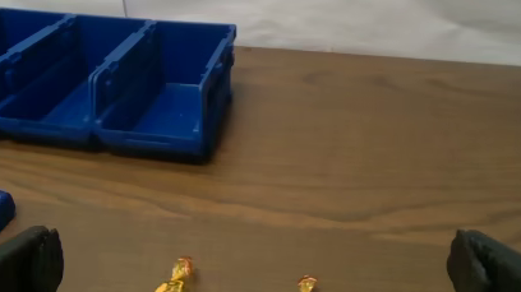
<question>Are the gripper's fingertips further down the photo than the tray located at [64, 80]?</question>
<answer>yes</answer>
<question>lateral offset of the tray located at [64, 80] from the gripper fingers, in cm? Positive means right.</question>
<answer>-23</answer>
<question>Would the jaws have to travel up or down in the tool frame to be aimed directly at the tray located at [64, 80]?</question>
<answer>down</answer>
